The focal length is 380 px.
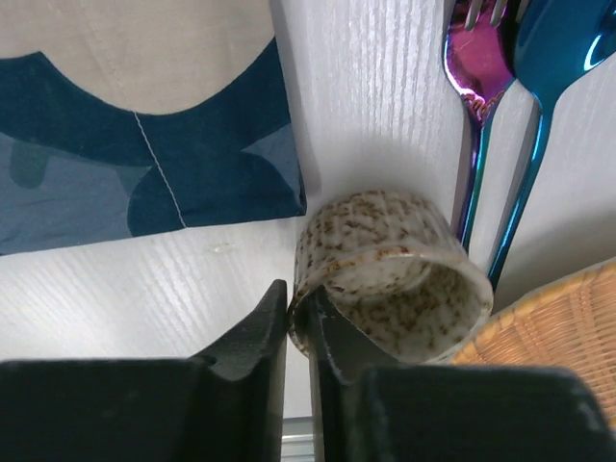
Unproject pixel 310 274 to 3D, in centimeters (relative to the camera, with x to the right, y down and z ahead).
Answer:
(0.1, 1.3, 11.7)

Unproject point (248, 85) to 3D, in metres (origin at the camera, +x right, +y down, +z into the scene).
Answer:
(-0.018, -0.045, 0.113)

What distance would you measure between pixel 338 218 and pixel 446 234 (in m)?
0.036

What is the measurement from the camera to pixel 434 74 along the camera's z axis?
0.115 meters

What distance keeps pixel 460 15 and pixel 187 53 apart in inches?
3.04

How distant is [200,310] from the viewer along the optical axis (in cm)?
18.6

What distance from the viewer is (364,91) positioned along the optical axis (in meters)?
0.117

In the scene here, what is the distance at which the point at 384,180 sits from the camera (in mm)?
139

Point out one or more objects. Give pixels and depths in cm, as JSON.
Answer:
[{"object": "speckled cup", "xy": [390, 274], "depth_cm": 15.5}, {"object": "fork", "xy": [472, 58], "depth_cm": 11.0}, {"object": "woven coaster", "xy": [549, 322], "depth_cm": 17.5}, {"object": "blue utensil", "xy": [558, 49], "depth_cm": 10.2}]

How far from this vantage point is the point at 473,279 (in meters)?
0.120

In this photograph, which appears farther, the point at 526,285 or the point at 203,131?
the point at 526,285

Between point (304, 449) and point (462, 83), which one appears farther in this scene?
point (304, 449)

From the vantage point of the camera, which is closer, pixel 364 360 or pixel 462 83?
pixel 364 360

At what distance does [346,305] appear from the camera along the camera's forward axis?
0.163 m

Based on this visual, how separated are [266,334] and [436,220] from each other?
73 millimetres

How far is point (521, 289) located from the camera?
0.184 m

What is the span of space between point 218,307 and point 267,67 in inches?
4.61

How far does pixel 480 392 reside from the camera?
33 millimetres
